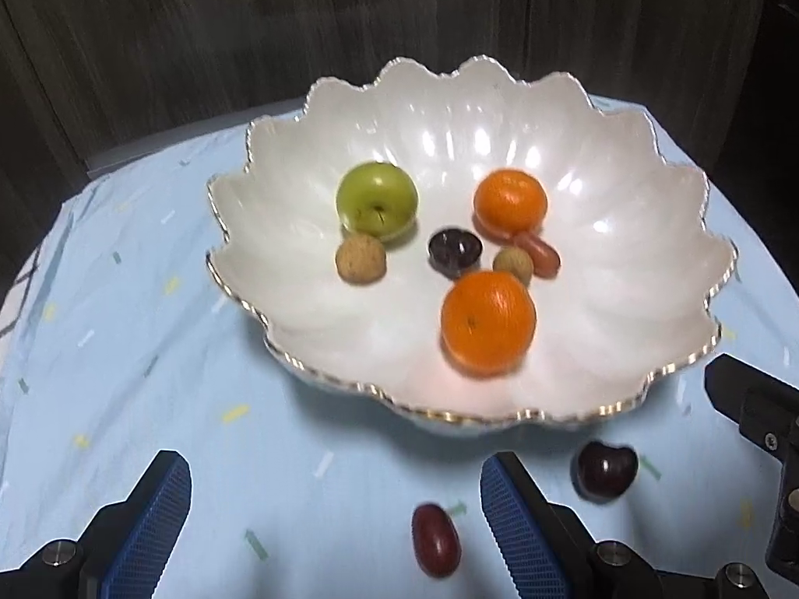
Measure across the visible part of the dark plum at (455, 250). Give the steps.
Physical size ≈ 3.1 cm
Opposite edges: (431, 264), (478, 238)
Size in pixels = √((478 − 431)² + (264 − 238)²) = 54 px
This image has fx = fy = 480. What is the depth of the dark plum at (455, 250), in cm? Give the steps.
Distance from the camera = focal length × physical size / size in pixels = 480 × 3.1 / 54 = 27.6 cm
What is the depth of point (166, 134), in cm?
53.3
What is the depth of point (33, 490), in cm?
21.9
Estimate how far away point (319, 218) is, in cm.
29.7
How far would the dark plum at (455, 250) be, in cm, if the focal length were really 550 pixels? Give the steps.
Distance from the camera = focal length × physical size / size in pixels = 550 × 3.1 / 54 = 31.6 cm
